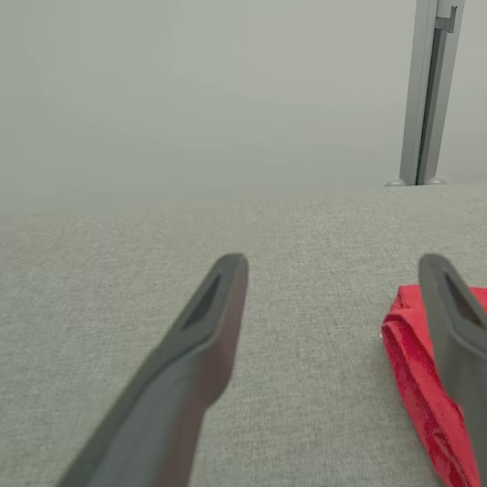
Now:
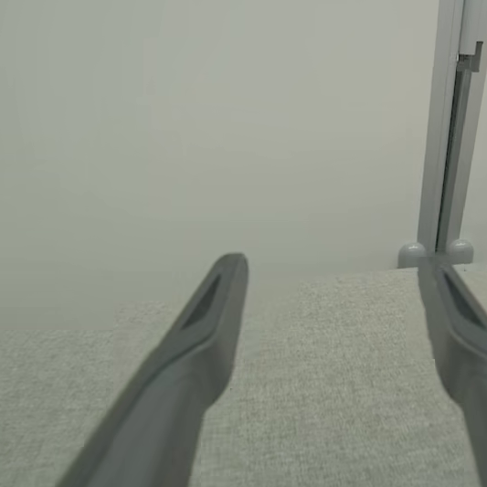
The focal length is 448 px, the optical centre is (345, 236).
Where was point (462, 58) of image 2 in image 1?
[439, 20]
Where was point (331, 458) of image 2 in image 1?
[311, 269]
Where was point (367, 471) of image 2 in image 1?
[330, 274]
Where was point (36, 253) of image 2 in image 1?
[84, 180]
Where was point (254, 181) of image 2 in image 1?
[263, 123]
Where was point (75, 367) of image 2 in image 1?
[153, 231]
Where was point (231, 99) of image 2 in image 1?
[245, 53]
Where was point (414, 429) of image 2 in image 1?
[360, 259]
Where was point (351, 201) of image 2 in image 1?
[344, 142]
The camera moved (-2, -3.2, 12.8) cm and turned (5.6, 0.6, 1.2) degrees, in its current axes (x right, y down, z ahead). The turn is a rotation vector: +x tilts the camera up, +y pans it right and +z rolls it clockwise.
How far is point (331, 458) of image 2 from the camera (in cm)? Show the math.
In image 1: (311, 269)
Lens distortion: small
With the camera's turn undone = (311, 269) rotated by (-5.6, -0.6, -1.2) degrees = (307, 314)
Parallax in y = 314 - 458 = -144 px
Pixels from centre = 314 - 236 = 78 px
Depth = (focal length · move down - pixels from centre · move ahead) / parallax = (448 · (-3.2) - 78 · 12.8) / (-144) = (-1433.6 - 998.4) / (-144) = -2432 / (-144) = 16.9 cm
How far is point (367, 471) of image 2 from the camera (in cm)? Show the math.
In image 1: (330, 274)
Lens distortion: small
With the camera's turn undone = (330, 274) rotated by (-5.6, -0.6, -1.2) degrees = (326, 319)
Parallax in y = 319 - 471 = -152 px
Pixels from centre = 319 - 236 = 83 px
Depth = (focal length · move down - pixels from centre · move ahead) / parallax = (448 · (-3.2) - 83 · 12.8) / (-152) = (-1433.6 - 1062.4) / (-152) = -2496 / (-152) = 16.4 cm
